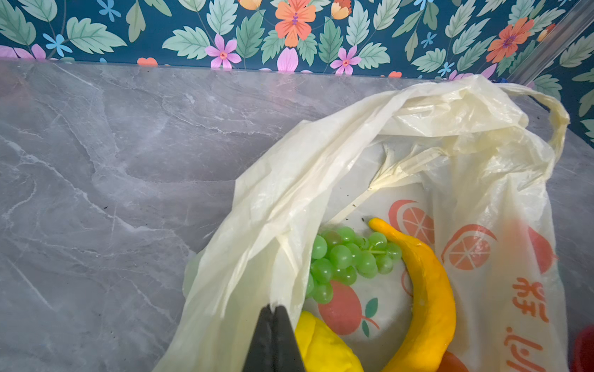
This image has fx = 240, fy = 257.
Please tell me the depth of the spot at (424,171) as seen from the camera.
11.5 in
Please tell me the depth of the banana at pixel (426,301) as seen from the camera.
8.7 in
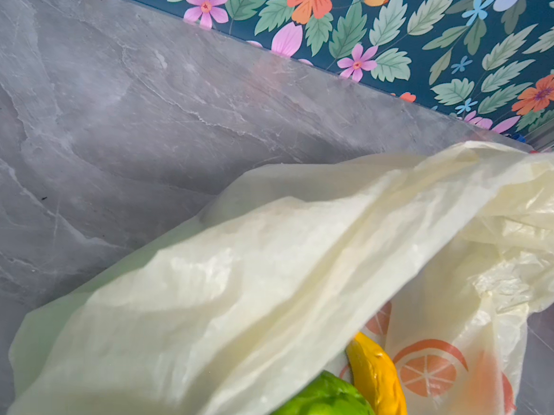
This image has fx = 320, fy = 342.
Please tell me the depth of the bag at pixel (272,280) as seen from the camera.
3.4 in
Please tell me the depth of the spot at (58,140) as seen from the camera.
8.3 in
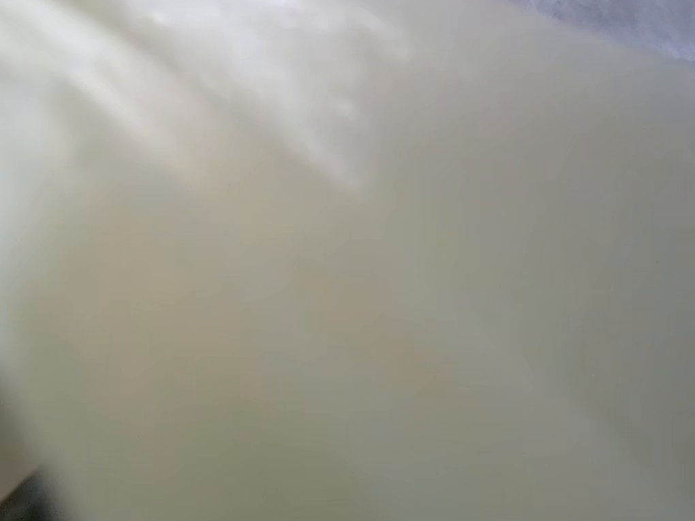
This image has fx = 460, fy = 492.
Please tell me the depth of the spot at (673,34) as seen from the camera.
9.2 in
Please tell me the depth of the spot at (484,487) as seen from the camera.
5.7 in
